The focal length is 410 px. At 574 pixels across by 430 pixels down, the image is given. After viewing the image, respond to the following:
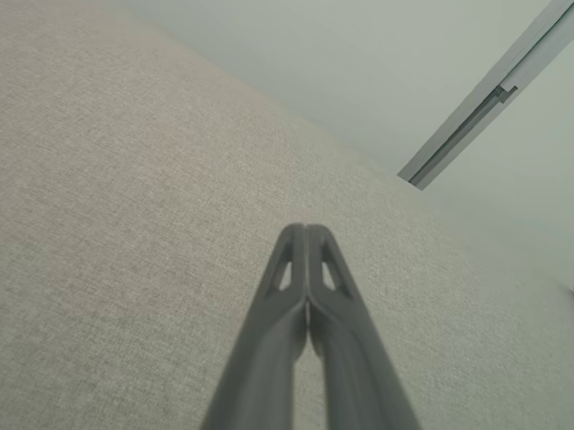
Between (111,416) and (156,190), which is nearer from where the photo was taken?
(111,416)

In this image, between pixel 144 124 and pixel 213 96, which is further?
pixel 213 96

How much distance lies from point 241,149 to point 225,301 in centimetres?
14.8

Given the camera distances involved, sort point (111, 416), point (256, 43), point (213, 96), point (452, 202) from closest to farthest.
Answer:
point (111, 416), point (213, 96), point (256, 43), point (452, 202)

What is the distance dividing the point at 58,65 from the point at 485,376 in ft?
1.22

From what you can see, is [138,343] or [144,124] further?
[144,124]

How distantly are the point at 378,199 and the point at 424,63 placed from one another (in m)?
0.39

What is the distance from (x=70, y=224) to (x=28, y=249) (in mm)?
23

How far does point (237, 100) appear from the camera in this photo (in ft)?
1.31

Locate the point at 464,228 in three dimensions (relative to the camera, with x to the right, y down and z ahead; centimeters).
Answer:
(20.6, 1.5, 45.8)

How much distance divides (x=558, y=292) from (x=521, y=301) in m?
0.13

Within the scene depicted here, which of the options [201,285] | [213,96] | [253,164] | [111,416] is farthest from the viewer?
[213,96]

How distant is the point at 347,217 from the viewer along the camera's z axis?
336 mm

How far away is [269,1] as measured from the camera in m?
0.64

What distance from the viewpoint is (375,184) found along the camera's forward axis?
1.371ft

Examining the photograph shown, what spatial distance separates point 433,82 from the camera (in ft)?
2.23

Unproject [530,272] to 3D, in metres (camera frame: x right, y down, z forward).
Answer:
(0.297, 0.070, 0.475)

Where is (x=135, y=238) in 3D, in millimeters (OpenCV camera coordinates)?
(-77, 12, 217)

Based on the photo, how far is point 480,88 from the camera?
678 mm

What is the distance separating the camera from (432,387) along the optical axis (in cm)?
24.8

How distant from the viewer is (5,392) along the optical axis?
0.492 feet

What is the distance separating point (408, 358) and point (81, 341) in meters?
0.18

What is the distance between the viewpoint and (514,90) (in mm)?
673
